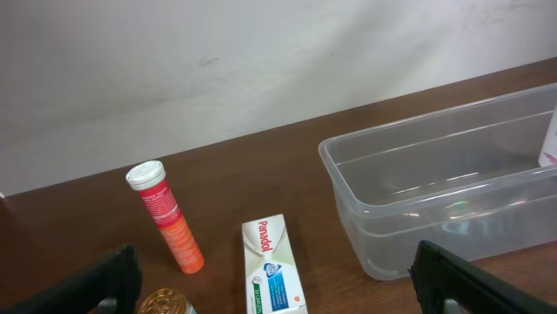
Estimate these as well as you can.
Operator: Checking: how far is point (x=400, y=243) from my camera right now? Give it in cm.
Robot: Roughly 23.4 cm.
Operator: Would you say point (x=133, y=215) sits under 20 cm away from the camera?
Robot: No.
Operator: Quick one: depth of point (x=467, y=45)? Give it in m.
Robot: Roughly 0.617 m.
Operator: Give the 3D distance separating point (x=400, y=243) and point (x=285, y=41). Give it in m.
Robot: Roughly 0.449 m.
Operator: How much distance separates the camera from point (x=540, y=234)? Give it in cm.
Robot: Roughly 25.2 cm.
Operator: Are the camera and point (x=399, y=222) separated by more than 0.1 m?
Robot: Yes.
